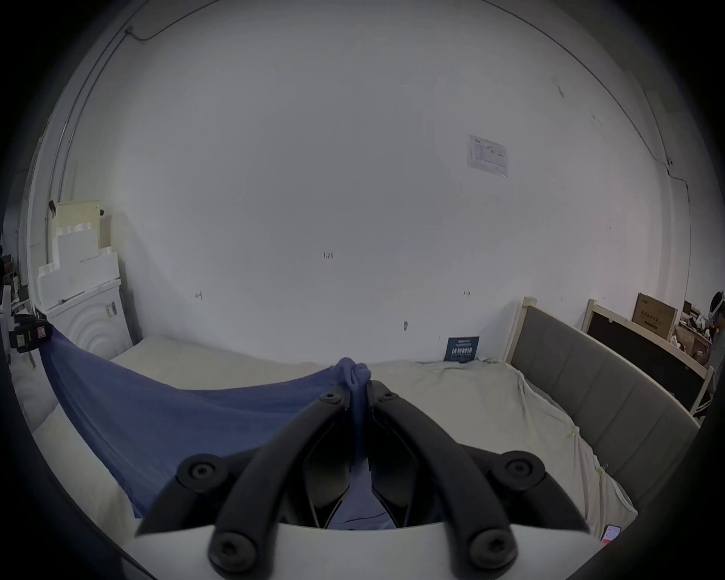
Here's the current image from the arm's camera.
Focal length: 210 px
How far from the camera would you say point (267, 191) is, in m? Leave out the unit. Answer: 0.740
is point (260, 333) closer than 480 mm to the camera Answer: Nope
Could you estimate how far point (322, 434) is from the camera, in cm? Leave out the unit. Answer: 6.5
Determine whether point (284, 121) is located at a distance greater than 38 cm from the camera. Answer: Yep
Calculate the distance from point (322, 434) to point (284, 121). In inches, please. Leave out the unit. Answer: 39.3
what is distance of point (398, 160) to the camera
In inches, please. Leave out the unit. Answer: 29.0
